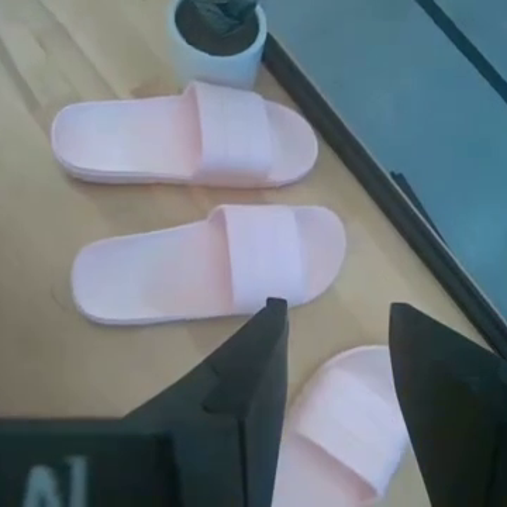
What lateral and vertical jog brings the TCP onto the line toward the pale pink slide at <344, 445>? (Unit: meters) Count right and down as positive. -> 0.028, 0.223
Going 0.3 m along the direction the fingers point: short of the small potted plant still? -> Yes
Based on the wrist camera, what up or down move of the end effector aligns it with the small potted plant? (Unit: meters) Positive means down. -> -0.102
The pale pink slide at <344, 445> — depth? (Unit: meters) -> 0.371
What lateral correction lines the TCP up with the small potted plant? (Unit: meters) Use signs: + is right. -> -0.086
